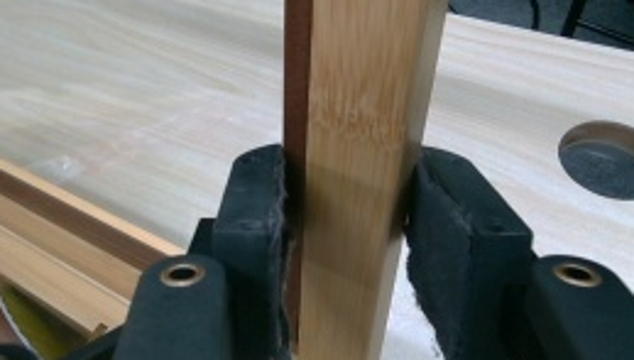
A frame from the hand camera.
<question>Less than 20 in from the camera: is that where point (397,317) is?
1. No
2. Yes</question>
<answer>2</answer>
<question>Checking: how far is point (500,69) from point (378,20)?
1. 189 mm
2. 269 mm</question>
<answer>2</answer>
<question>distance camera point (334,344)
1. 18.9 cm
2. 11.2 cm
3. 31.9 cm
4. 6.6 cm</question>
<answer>2</answer>
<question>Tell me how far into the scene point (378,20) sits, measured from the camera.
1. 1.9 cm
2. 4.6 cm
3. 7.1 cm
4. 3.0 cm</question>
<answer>3</answer>
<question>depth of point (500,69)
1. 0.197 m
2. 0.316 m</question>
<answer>2</answer>
